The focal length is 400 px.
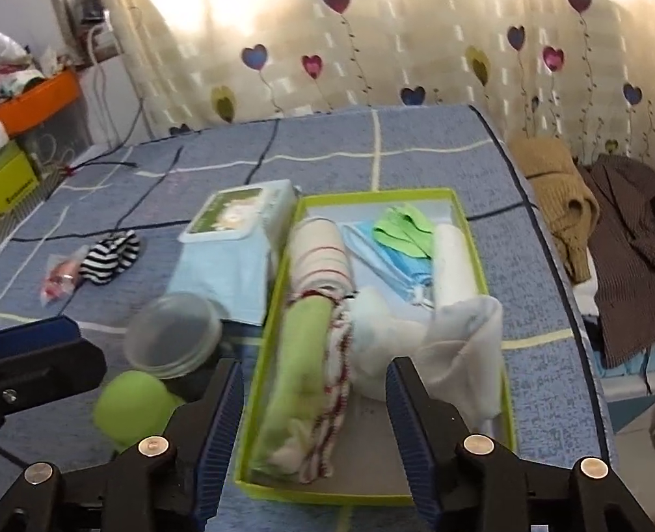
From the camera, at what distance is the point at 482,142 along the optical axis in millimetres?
491

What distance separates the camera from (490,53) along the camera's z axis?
1.946 feet

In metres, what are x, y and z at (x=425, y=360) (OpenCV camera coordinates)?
(0.053, 0.051, 0.209)

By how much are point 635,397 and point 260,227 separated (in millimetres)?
695

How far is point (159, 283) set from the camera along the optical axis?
14.97 inches

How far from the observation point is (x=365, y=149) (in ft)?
1.771

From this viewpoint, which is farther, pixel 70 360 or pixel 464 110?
pixel 464 110

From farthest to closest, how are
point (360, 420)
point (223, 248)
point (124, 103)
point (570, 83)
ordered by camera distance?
point (124, 103) > point (570, 83) > point (223, 248) > point (360, 420)

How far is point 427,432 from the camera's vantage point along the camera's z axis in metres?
0.083

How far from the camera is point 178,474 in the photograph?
0.229 ft

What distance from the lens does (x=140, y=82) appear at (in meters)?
0.649

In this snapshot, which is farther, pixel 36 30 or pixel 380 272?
pixel 36 30

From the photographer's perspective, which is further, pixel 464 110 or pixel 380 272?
pixel 464 110

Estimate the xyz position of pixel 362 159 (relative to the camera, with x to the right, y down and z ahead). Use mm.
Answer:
(47, -140, 515)

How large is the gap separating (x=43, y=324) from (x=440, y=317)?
21.0 cm

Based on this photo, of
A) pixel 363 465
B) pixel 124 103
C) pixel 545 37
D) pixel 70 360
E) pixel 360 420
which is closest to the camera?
pixel 70 360

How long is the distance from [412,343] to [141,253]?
337mm

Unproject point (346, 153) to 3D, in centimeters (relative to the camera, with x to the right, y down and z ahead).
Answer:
(2.7, -15.5, 53.6)

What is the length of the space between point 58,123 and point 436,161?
0.837 metres

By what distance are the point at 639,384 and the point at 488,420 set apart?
57.5 centimetres

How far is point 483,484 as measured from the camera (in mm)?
64

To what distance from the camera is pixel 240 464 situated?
0.672ft

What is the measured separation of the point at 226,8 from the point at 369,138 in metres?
0.359
